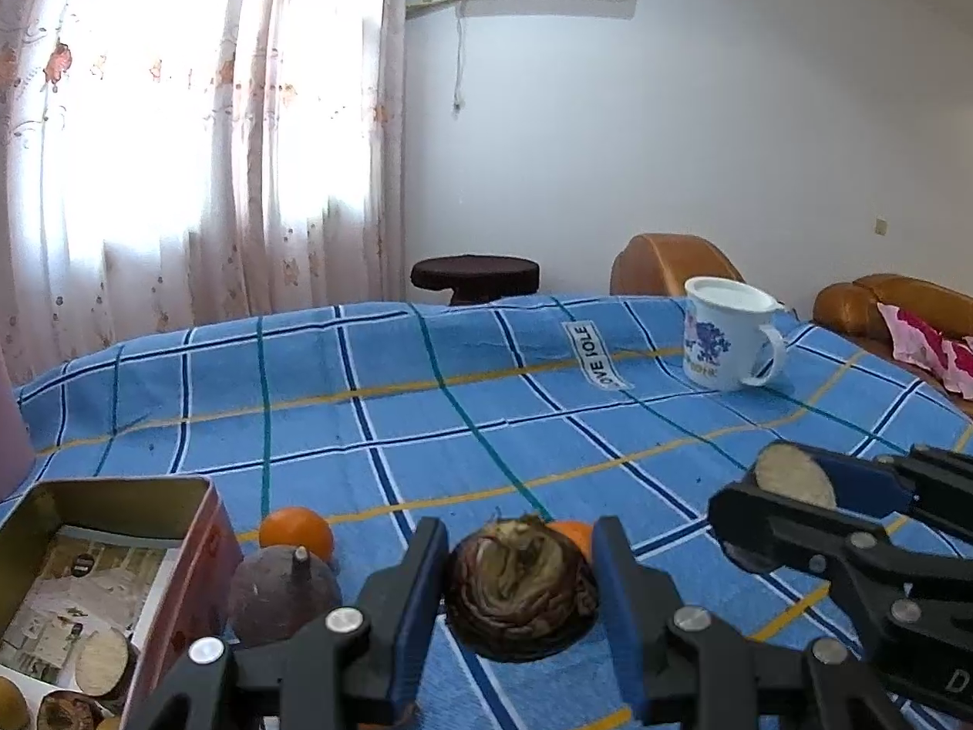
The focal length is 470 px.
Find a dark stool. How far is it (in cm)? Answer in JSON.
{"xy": [475, 274], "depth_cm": 203.5}
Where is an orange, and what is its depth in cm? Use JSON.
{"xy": [295, 532], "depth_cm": 20.3}
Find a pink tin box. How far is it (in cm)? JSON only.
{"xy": [204, 548], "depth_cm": 17.1}
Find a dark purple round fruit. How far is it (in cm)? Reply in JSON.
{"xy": [286, 598], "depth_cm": 15.0}
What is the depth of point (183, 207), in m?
0.987
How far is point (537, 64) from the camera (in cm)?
202.5
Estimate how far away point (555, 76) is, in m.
2.047
